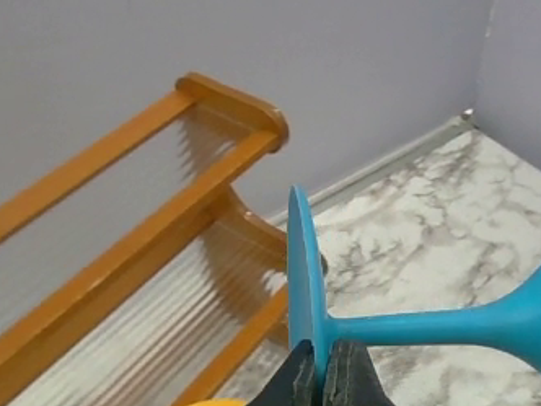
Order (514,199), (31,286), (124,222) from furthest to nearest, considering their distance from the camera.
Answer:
(514,199) > (124,222) > (31,286)

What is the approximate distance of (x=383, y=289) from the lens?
0.76 m

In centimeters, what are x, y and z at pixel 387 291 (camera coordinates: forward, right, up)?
(76.0, 14.1, -10.6)

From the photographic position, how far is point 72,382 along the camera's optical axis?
0.66 metres

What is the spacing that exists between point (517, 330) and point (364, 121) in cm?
75.1

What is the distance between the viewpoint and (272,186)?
84.0cm

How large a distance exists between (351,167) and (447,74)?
203mm

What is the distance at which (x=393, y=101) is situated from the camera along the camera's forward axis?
35.36 inches

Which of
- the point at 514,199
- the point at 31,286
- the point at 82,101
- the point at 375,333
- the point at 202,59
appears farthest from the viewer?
the point at 514,199

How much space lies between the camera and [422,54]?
883mm

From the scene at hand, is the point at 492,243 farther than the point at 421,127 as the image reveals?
No

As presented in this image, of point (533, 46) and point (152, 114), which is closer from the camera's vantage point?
point (152, 114)

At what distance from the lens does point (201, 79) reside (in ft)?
1.76

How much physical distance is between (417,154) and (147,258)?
0.50 meters

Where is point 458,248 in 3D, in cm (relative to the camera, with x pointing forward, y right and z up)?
(80.5, 24.4, -5.8)

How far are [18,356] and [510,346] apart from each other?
0.30m

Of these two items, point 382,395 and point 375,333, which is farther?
point 375,333

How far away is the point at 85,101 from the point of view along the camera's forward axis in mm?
622

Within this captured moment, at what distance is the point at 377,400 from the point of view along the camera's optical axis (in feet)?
0.33

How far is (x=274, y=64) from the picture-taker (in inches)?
28.84

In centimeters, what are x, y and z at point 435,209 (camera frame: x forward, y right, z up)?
(85.9, 22.6, -0.8)

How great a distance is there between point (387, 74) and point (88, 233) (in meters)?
0.52

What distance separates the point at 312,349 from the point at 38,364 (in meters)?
0.44
